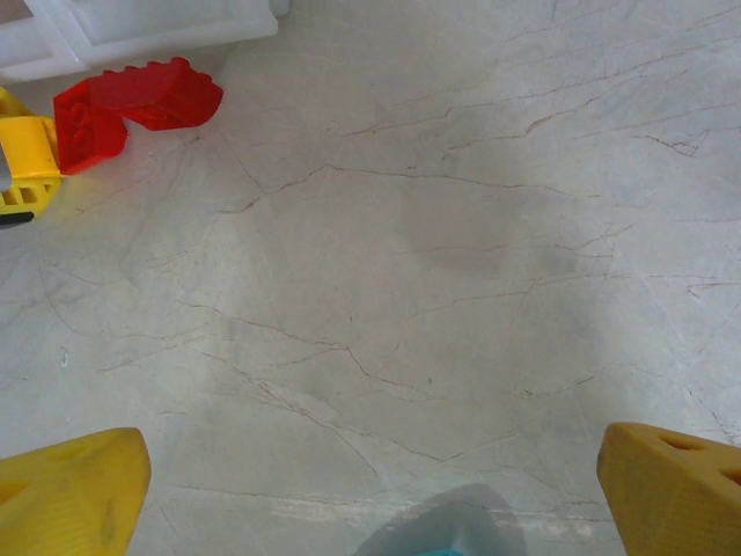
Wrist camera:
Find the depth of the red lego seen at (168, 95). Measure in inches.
8.7 inches
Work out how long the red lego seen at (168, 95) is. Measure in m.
0.059 metres
